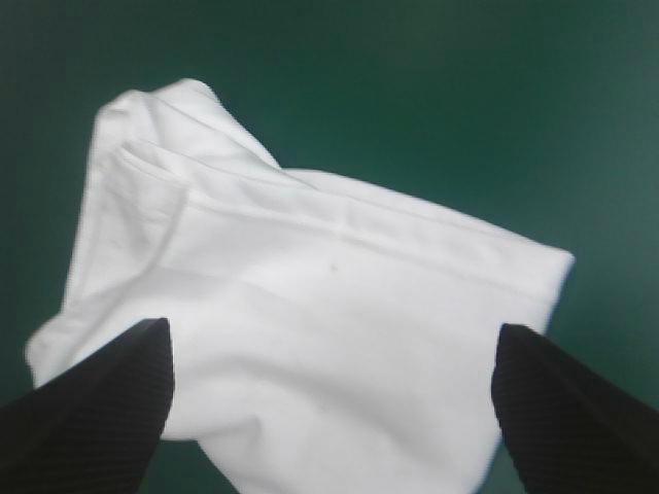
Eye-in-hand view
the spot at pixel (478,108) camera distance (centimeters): 25
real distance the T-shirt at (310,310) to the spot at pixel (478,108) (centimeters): 13
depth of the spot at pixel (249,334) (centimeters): 27
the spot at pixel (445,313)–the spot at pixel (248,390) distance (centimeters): 11
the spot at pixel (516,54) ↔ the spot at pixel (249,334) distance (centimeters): 19
